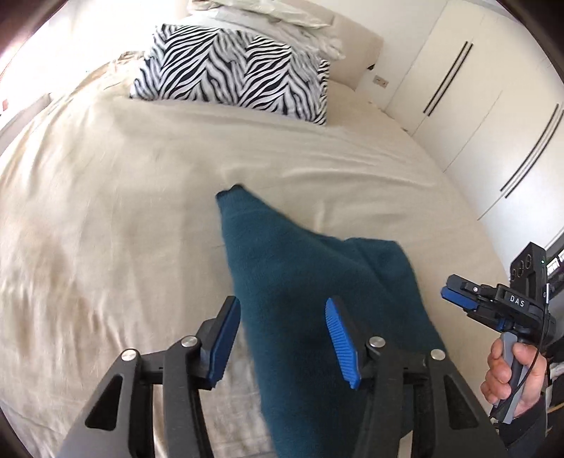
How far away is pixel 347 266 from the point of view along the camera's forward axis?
0.694 feet

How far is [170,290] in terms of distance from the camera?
179 millimetres

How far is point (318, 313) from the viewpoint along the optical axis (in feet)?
0.556

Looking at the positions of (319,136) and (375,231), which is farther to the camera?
(319,136)

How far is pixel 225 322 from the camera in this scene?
0.307ft

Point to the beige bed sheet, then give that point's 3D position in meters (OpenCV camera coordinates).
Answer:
(106, 211), at (-0.214, -0.038, 0.198)

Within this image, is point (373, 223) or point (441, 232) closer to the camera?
point (373, 223)

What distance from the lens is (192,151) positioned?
0.308 meters

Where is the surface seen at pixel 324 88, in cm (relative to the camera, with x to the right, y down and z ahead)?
(13.5, -49.1, 55.3)

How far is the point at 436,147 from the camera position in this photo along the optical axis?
1.364 m

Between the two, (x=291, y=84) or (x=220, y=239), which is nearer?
(x=220, y=239)

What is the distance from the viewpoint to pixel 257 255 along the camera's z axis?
0.639 feet

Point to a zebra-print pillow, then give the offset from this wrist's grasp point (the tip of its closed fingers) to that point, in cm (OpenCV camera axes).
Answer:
(232, 70), offset (-13.3, -50.0, 30.8)

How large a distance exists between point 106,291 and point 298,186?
294 millimetres

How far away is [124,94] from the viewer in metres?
0.394

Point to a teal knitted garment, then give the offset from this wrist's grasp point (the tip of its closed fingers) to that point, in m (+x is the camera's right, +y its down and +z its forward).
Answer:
(300, 282), offset (0.016, -0.001, 0.052)

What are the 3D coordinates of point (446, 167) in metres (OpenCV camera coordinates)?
(1.352, -0.618, 1.319)

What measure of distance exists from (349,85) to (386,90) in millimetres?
480

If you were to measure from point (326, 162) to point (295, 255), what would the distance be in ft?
0.929

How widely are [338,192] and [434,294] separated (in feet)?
0.793
